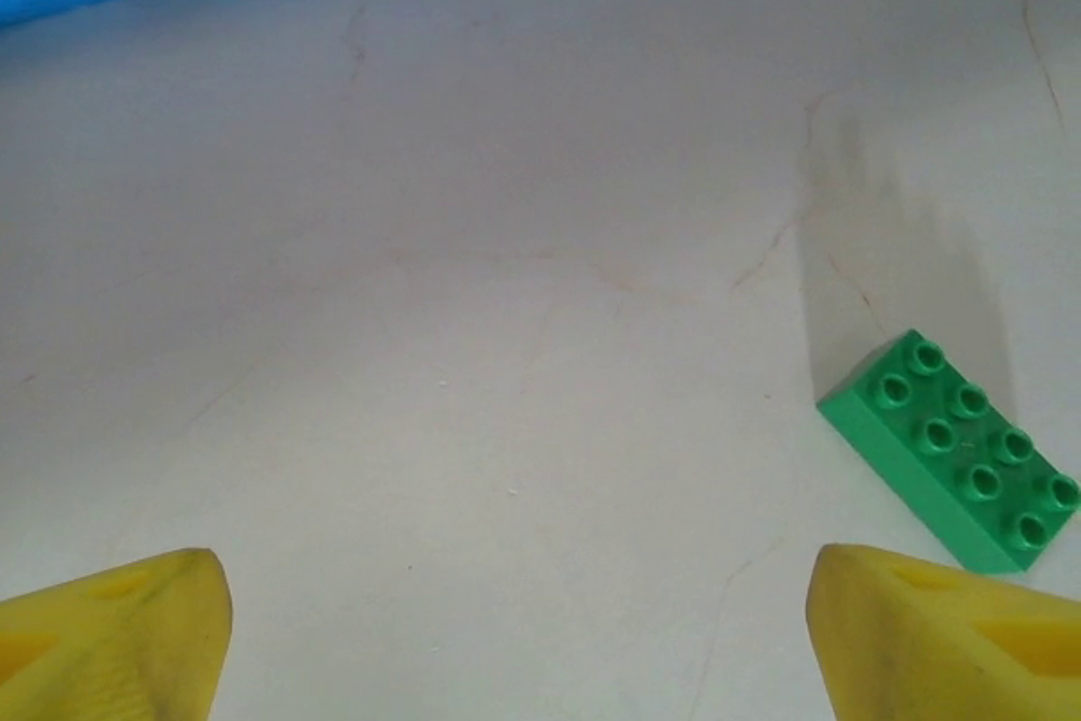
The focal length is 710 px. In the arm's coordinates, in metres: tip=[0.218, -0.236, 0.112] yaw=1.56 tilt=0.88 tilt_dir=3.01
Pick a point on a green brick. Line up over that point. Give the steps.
Green brick: at (975, 479)
Where the gripper would land: (463, 611)
Offset right in the image ≈ 0.139 m
Offset up in the image ≈ 0.032 m
Image right, in the arm's axes = (cos(yaw), sin(yaw)) = (cos(1.56), sin(1.56)) = (0.011, 1.000)
Image up, in the arm's axes = (-sin(yaw), cos(yaw)) = (-1.000, 0.011)
Move = offset right · image right + offset up · image up = 0.139 · (0.011, 1.000) + 0.032 · (-1.000, 0.011) = (-0.030, 0.139) m
Goal = tip + move = (0.218, -0.236) + (-0.030, 0.139) = (0.188, -0.097) m
Distance to move = √((-0.030)² + 0.139²) = 0.142 m
Already lined up (within 0.02 m)? 0.142 ≥ 0.02, so no
